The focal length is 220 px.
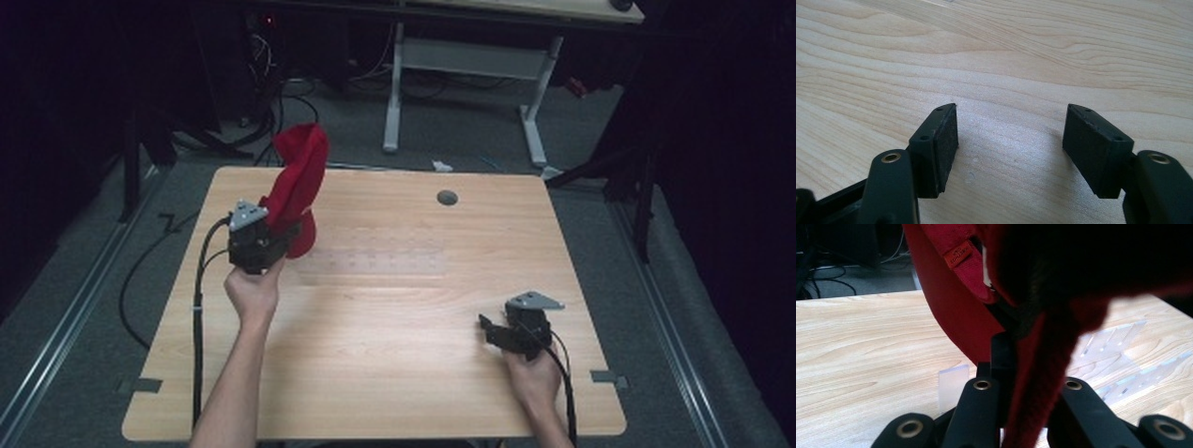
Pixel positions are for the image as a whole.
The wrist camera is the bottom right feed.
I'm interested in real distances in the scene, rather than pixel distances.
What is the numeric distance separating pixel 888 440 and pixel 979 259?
0.319ft

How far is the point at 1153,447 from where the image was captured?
0.179ft

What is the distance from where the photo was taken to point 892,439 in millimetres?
53

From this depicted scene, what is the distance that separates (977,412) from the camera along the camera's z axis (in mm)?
62

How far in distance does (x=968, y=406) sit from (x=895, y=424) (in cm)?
2.0

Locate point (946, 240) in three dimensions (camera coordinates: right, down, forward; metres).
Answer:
(-0.027, -0.052, 0.122)

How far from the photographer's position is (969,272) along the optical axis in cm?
11.8

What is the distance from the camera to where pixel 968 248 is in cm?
12.2

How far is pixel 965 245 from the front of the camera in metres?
0.121

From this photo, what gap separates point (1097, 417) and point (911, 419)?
51mm

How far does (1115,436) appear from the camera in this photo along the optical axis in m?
0.054

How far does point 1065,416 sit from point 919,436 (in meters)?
0.041

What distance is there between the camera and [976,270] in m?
0.118

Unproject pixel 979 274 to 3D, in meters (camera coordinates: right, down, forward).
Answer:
(-0.008, -0.033, 0.118)
